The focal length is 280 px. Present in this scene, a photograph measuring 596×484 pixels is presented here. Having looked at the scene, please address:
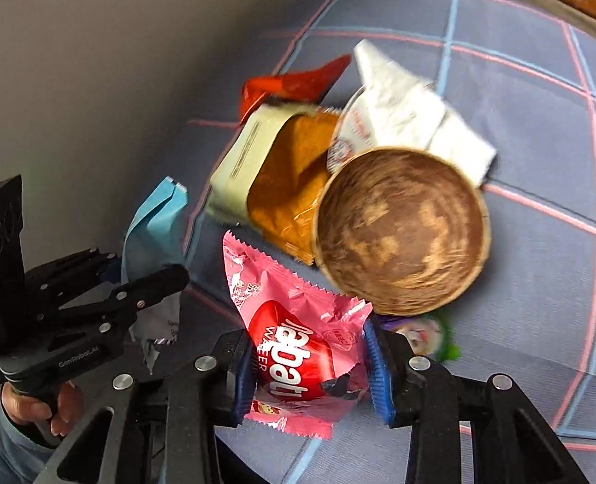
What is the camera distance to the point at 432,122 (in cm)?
16.8

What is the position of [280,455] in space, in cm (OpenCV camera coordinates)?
(-1.5, 15.6, 16.4)

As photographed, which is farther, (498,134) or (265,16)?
(265,16)

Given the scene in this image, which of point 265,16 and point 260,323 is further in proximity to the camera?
point 265,16

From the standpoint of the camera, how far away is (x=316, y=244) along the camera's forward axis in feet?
0.56

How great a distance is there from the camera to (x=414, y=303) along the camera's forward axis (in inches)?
5.88

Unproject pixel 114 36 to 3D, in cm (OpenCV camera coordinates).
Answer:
(-25.0, -27.0, 24.2)

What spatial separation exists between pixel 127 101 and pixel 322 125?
31.0 cm

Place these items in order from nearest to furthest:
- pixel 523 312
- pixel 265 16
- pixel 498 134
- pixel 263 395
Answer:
1. pixel 263 395
2. pixel 523 312
3. pixel 498 134
4. pixel 265 16

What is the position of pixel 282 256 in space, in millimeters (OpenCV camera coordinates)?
(-11, 11, 207)

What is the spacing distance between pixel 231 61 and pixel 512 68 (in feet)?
1.09

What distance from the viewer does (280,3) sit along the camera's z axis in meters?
0.33

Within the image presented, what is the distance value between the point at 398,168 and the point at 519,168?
0.10 meters

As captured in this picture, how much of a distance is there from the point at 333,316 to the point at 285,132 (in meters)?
0.12

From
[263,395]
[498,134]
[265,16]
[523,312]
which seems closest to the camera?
[263,395]

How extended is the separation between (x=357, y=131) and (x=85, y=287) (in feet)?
0.74

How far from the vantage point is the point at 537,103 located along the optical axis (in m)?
0.16

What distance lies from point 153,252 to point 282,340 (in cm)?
11.3

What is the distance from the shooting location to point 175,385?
67 millimetres

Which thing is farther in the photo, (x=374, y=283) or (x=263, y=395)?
(x=374, y=283)

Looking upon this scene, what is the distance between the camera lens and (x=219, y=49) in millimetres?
339

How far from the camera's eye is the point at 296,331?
0.310ft

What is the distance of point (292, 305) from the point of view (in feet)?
0.34
